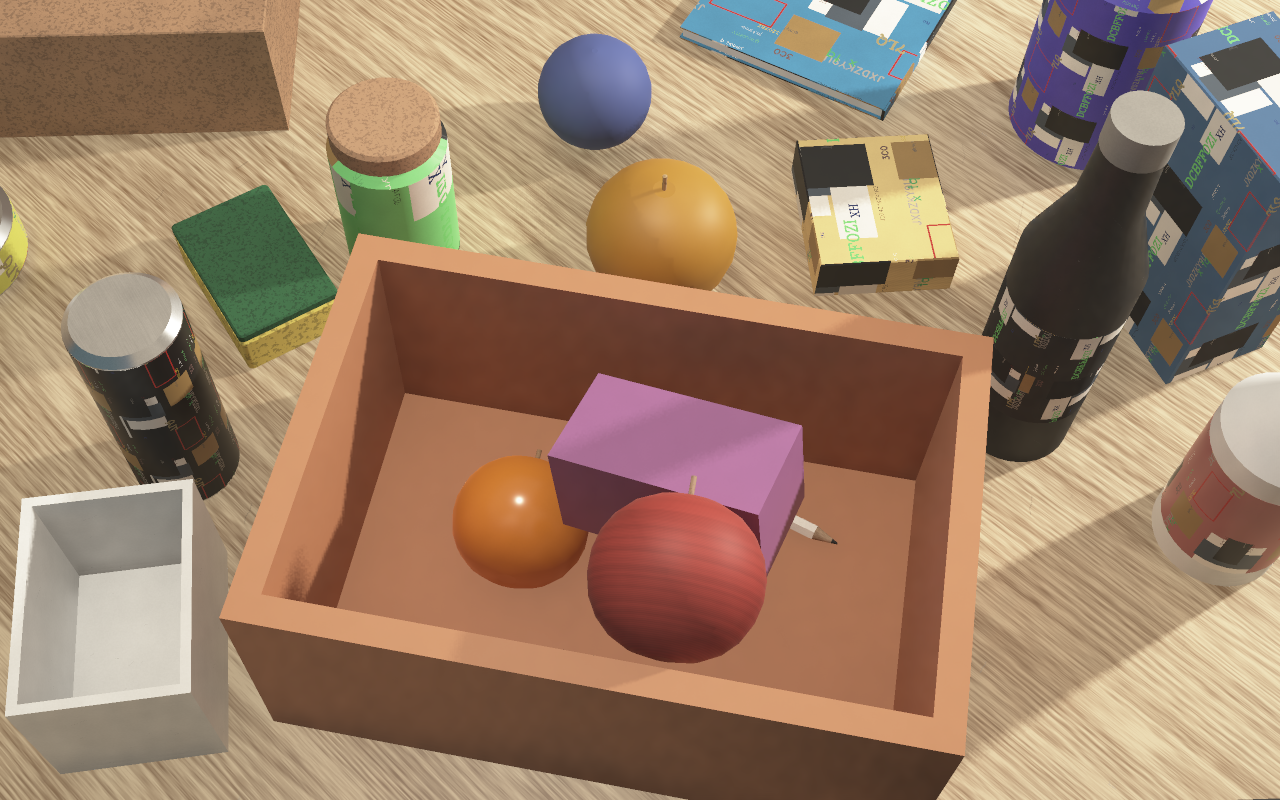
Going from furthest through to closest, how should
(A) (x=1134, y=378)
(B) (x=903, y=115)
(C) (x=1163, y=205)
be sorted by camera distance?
(B) (x=903, y=115) > (A) (x=1134, y=378) > (C) (x=1163, y=205)

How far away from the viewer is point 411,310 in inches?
28.53

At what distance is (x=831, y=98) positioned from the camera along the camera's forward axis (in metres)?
0.917

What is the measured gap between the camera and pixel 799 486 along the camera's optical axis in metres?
0.675

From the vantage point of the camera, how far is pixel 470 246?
0.850 metres

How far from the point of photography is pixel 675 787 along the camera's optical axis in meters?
0.672

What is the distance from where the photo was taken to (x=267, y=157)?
881 mm

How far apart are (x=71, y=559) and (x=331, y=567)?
129 mm

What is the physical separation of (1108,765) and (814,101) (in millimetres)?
433

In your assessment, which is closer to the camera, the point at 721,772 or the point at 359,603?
the point at 721,772

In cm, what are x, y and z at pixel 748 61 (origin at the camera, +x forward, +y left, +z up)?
(93.0, -6.8, 21.2)

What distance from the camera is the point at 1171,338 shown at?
792 millimetres

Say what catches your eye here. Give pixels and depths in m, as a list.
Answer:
- box (873, 215): 0.832 m

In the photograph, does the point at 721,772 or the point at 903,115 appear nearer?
the point at 721,772

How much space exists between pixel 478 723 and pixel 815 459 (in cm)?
23.3

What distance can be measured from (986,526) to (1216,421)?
0.422 ft

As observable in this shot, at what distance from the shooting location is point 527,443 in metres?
0.779

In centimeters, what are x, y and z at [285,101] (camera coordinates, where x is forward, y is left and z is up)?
(88.4, 21.1, 17.8)
